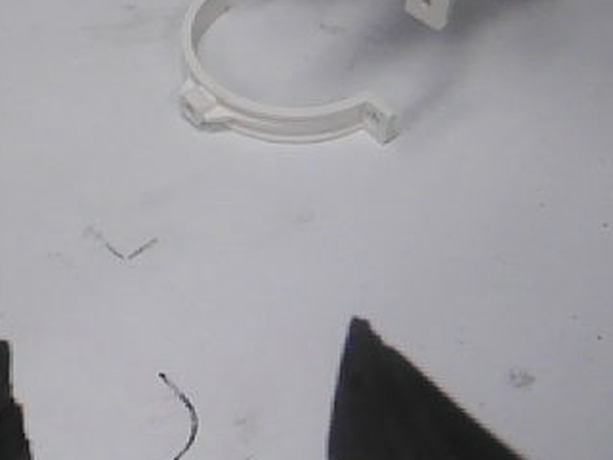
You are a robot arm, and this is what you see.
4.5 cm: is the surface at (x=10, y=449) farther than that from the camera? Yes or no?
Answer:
Yes
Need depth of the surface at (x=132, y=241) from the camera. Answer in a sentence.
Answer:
I'd estimate 43.2 cm.
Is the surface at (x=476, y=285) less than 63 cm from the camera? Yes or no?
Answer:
Yes
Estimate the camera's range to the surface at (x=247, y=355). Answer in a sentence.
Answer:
I'd say 40.1 cm.
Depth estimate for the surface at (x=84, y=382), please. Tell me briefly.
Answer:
38.7 cm or so.
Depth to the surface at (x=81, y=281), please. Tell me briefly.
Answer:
Around 41.6 cm.
